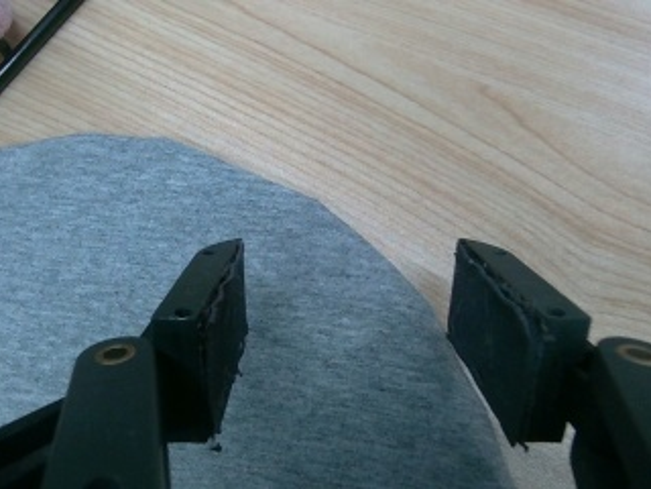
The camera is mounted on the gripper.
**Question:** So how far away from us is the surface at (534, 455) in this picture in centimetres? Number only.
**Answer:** 9.7

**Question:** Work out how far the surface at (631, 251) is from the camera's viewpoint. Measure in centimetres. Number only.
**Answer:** 12.5

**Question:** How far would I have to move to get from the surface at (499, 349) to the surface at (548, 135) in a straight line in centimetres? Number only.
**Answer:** 8.4

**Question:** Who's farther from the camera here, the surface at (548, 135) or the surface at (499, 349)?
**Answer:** surface at (548, 135)

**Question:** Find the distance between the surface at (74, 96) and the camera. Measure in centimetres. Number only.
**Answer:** 13.9

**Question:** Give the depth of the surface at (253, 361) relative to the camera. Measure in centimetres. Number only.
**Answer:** 11.0

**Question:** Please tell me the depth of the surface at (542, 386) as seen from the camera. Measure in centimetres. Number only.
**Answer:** 6.9

